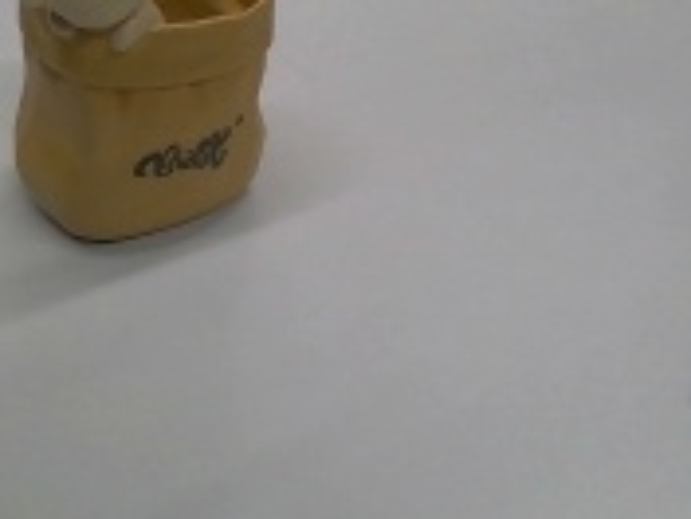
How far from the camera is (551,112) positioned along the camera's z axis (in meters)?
0.371

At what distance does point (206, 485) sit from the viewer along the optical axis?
21.7 centimetres

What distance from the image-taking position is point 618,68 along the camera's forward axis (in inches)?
16.04

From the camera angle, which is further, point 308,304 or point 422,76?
point 422,76

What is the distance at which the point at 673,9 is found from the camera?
462 millimetres

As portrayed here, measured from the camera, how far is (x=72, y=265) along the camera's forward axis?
0.865 feet

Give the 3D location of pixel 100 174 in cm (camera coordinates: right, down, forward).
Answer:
(-7.5, -2.6, 25.2)

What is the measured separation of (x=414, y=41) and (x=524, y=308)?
169 millimetres

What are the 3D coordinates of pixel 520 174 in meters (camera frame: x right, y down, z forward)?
(0.065, -0.033, 0.335)

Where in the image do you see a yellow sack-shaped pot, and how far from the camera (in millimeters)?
(143, 92), 238 millimeters

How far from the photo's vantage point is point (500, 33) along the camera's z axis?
1.365 ft

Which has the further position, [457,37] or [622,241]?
[457,37]

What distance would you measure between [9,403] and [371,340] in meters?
0.106

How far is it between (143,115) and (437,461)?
4.99 inches

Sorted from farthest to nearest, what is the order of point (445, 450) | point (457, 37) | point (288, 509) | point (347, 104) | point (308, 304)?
point (457, 37) → point (347, 104) → point (308, 304) → point (445, 450) → point (288, 509)

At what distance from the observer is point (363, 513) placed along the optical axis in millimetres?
219

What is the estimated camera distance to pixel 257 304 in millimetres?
265

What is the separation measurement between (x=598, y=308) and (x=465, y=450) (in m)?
0.078
